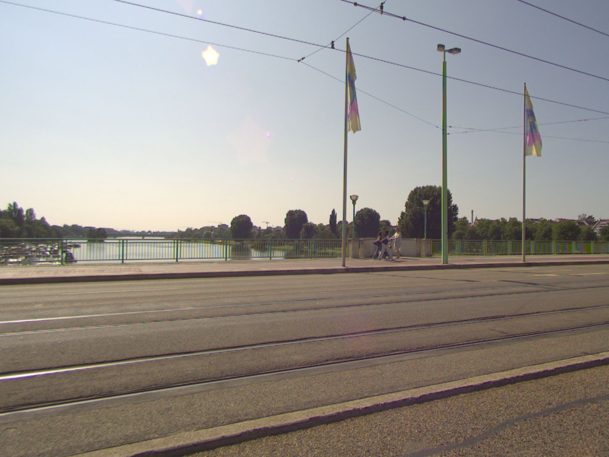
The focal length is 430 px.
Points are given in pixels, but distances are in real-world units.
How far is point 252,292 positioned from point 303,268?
829 cm

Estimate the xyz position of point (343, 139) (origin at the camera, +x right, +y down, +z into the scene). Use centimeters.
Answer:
(177, -386, 1914)

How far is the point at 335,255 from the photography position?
74.8 ft

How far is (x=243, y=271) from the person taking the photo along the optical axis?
16583 mm

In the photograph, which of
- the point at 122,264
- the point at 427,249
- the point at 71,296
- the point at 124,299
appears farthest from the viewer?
the point at 427,249

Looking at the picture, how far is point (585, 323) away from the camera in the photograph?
21.1 feet

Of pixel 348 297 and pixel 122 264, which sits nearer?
pixel 348 297

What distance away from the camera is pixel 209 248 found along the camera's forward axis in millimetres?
21222

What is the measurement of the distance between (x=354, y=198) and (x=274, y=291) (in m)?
16.0

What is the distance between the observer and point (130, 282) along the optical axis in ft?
41.7

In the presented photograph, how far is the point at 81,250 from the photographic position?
19.0 metres

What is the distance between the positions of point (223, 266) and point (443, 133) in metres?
13.1

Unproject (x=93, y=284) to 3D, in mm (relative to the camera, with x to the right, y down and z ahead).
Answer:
(-5955, 1526, 12311)

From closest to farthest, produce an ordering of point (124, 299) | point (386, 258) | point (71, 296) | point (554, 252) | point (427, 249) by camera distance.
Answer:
point (124, 299) → point (71, 296) → point (386, 258) → point (427, 249) → point (554, 252)

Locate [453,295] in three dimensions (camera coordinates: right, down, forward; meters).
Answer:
(3.23, 1.39, 9.16)

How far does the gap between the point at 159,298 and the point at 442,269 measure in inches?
481

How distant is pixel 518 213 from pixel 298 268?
14372 millimetres

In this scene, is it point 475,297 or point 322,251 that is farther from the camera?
point 322,251

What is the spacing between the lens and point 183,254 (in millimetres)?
20724

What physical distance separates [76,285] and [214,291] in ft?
14.8

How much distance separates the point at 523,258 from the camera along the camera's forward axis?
927 inches

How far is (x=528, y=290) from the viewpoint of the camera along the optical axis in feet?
32.4

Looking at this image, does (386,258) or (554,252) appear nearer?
(386,258)
